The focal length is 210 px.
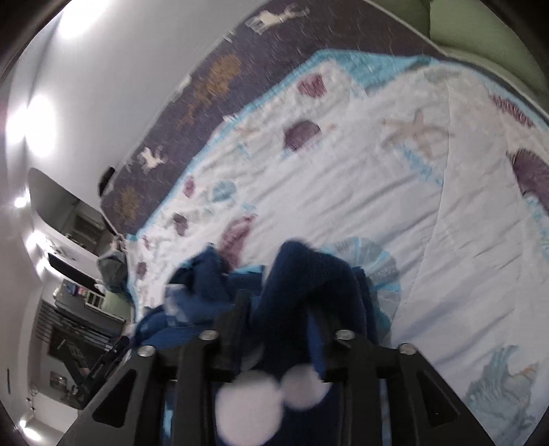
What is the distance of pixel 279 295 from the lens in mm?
105

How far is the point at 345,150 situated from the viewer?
264mm

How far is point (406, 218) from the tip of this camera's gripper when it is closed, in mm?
128

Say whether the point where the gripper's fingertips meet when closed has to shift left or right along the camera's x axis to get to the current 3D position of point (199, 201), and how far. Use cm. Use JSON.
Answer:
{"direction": "left", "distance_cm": 26.5}

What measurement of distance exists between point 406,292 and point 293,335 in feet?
0.28

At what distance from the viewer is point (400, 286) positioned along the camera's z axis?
0.13 m

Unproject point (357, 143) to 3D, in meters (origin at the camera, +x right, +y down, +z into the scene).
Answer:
(0.112, -0.136, 0.257)

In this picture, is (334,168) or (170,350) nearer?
(170,350)

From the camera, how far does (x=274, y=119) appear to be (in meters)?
0.56

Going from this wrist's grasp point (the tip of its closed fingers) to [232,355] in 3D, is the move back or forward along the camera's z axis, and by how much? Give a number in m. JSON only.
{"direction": "back", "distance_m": 0.060}

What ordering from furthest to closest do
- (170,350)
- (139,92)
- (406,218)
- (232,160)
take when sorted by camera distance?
(139,92)
(232,160)
(406,218)
(170,350)

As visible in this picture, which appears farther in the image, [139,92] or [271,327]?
[139,92]

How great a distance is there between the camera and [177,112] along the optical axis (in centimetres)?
83.9

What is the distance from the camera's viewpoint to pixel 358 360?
2.42 inches

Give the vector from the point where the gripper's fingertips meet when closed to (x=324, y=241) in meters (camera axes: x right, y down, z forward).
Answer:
(0.046, -0.037, 0.074)

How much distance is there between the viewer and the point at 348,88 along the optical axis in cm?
45.2

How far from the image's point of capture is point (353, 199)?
8.10 inches

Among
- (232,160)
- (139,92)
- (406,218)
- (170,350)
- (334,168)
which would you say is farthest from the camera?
(139,92)

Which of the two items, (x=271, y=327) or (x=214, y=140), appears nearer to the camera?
(x=271, y=327)

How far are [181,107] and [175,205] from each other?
0.52 metres

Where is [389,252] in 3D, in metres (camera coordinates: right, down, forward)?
(0.091, 0.009, 0.153)

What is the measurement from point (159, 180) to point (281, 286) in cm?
111.4

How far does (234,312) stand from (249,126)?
65.0 centimetres

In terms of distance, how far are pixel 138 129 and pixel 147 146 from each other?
165 millimetres

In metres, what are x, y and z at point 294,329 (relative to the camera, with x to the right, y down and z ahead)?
(0.010, 0.049, 0.111)

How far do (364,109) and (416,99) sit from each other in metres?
0.10

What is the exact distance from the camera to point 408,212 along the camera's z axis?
6.31 inches
